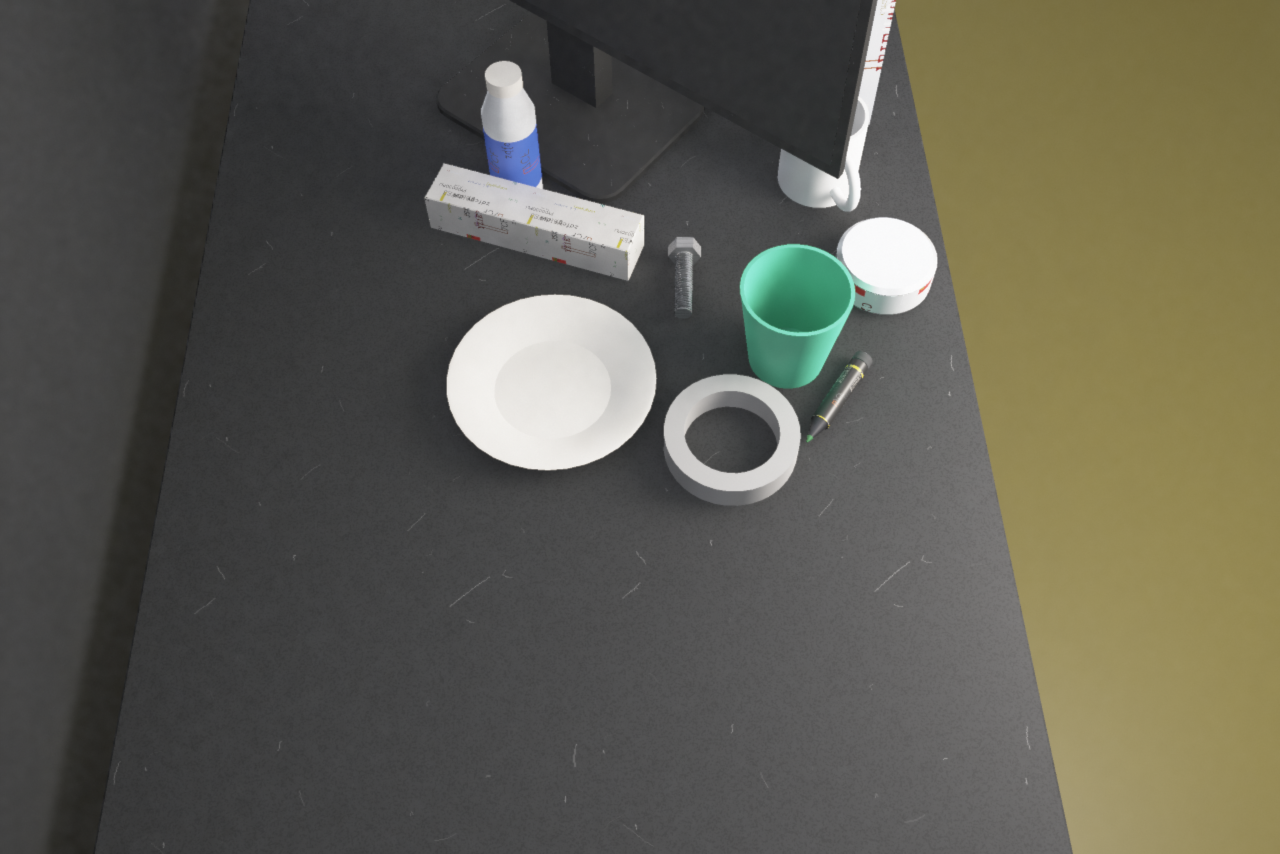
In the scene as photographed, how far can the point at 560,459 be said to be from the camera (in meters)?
0.98

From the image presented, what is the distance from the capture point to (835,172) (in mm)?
1017

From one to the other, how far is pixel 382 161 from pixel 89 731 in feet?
1.82

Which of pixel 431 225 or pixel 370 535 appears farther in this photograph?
pixel 431 225

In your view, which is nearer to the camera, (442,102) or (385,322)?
(385,322)

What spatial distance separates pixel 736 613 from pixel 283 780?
34.2 cm

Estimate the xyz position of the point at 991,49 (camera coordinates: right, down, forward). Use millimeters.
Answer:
(648, -696, 2297)

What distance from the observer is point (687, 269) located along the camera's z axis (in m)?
1.07

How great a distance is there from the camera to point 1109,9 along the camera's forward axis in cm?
235.3

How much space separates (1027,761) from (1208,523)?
107.5 cm

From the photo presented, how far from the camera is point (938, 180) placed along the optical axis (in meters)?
2.13

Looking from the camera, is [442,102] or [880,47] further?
[442,102]

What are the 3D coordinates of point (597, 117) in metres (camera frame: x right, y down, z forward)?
(-0.040, -0.293, 1.177)

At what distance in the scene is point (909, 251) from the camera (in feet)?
3.48

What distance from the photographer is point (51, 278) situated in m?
0.89

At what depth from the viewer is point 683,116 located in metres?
1.18

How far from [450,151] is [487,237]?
119 millimetres
